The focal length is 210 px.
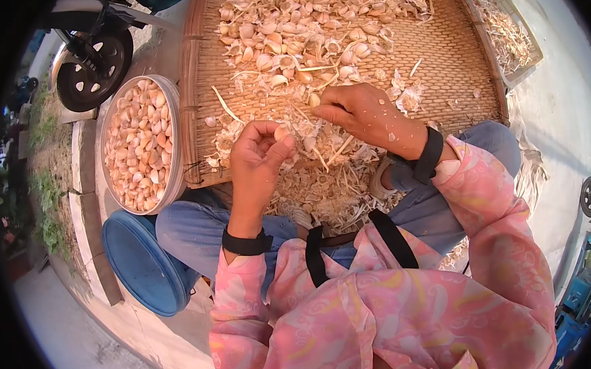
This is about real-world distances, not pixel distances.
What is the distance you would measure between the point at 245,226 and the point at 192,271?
0.354 metres

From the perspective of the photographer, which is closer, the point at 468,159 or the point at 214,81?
the point at 468,159

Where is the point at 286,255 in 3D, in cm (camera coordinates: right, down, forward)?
(-1.9, 13.3, 37.2)

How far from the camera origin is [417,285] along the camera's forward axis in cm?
19.1

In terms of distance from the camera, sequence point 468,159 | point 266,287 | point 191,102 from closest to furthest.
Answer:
point 468,159 < point 191,102 < point 266,287

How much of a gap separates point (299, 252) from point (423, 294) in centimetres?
24.4

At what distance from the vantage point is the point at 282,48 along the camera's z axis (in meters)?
0.315

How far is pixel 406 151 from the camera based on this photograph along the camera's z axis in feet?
0.673

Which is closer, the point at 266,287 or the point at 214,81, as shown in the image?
the point at 214,81

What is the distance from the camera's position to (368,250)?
29.6 cm

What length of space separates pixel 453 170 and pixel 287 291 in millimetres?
325

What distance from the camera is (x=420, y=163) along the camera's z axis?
19.7cm

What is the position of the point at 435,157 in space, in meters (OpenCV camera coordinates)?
(0.160, -0.032, 0.195)

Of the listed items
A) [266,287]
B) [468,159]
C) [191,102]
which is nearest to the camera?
[468,159]

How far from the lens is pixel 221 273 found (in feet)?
0.817

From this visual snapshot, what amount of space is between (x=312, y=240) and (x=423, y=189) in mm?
236

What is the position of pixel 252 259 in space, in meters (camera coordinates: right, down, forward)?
(-0.058, 0.100, 0.258)

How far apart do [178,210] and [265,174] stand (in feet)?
0.860

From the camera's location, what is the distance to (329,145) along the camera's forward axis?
329mm

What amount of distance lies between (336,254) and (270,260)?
12.7 centimetres

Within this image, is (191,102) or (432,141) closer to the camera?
(432,141)

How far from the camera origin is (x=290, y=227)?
1.737 ft

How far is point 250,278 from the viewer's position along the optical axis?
260 mm
